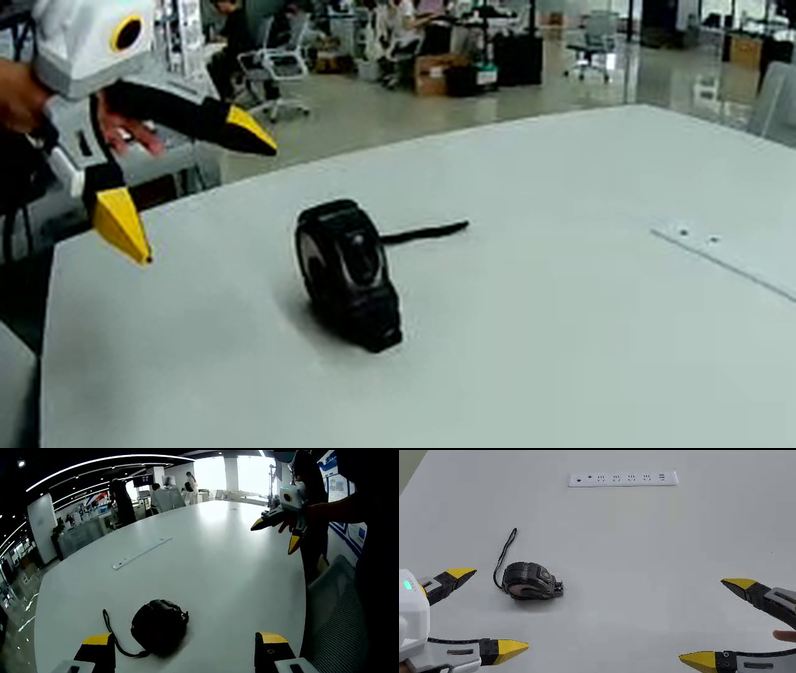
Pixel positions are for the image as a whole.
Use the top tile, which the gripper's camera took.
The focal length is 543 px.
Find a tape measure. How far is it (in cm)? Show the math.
Location: (351, 270)
Endpoints: (358, 348), (380, 234)
Apparent span = √((380 − 358)² + (348 − 234)²) = 116 px
Actual span ≈ 8.0 cm
Distance from the camera = focal length × actual span ÷ apparent span = 543 × 8.0 ÷ 116 = 37.4 cm
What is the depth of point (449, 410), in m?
0.323
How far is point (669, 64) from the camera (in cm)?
487.7
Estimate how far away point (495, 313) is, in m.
0.413
